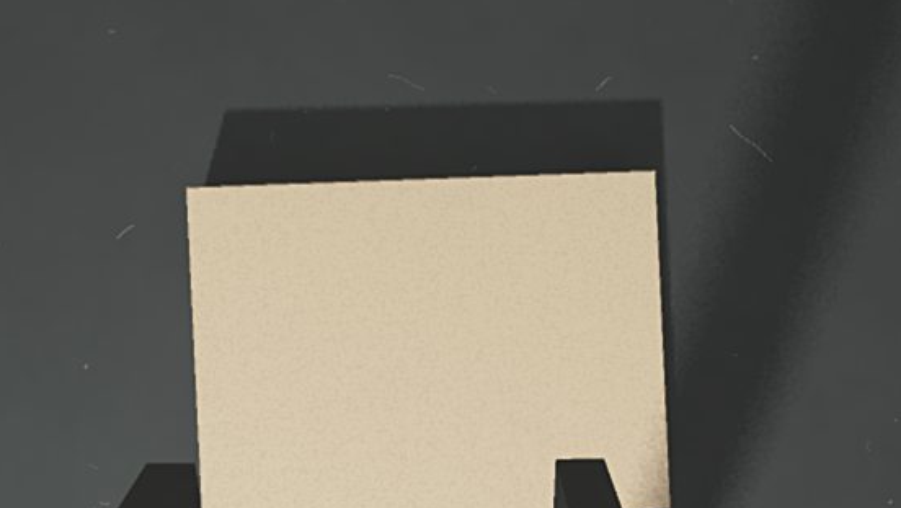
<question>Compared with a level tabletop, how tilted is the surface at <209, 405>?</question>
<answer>0 deg</answer>
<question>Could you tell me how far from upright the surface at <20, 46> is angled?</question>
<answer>90 deg</answer>
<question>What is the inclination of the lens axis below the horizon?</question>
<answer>83 deg</answer>
